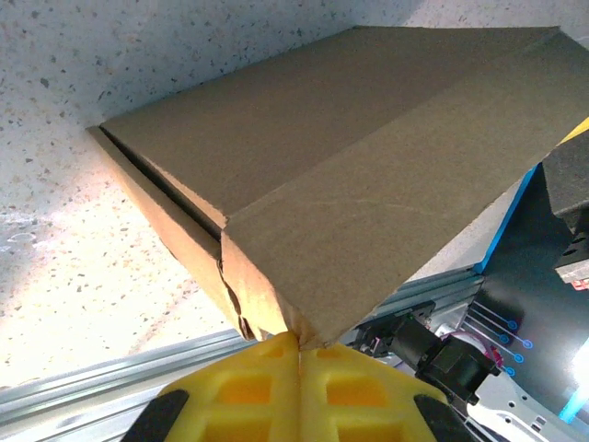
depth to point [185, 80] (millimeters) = 211
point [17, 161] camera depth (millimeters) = 178
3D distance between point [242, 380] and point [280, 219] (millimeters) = 43
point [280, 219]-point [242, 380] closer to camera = point [242, 380]
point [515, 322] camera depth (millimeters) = 725
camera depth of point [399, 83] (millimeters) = 155
